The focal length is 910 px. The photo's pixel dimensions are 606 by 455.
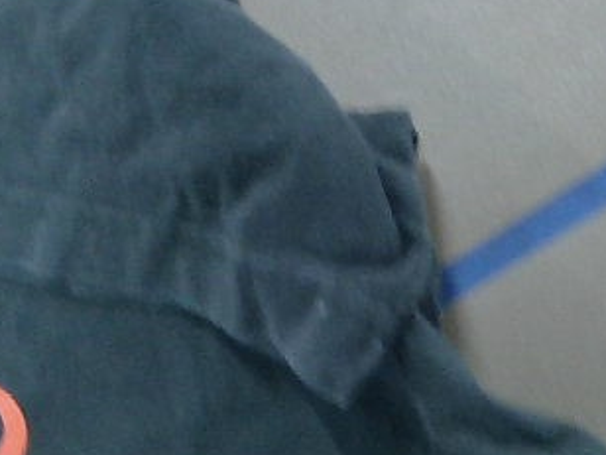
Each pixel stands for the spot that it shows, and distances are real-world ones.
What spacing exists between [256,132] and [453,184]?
0.05m

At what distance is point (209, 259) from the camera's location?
0.24 m

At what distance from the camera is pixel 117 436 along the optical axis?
25.6 cm

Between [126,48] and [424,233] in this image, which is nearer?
[424,233]

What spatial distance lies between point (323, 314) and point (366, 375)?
18mm

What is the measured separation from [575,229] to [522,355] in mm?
34

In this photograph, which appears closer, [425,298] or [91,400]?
[425,298]

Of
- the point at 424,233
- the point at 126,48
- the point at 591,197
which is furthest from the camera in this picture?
the point at 126,48

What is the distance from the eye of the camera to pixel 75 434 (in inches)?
10.25

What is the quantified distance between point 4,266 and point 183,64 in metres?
0.09

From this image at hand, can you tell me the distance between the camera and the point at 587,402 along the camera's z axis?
21.7 centimetres

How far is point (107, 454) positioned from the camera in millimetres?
256

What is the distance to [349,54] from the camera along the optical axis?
26.0 cm

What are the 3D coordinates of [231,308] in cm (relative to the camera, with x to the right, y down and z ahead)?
(-1.8, 2.1, 23.1)

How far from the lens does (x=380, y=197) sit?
210 millimetres

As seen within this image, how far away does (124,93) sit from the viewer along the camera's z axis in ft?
0.83

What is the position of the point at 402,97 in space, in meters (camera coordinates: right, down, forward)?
(0.027, -0.036, 0.252)

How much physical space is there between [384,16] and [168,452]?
0.14 m

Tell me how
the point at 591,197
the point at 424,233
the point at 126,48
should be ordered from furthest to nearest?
the point at 126,48
the point at 591,197
the point at 424,233

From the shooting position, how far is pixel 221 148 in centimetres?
23.4

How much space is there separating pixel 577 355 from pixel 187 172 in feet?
0.36

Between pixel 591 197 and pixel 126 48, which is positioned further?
pixel 126 48

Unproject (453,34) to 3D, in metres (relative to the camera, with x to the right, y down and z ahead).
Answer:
(0.041, -0.052, 0.250)
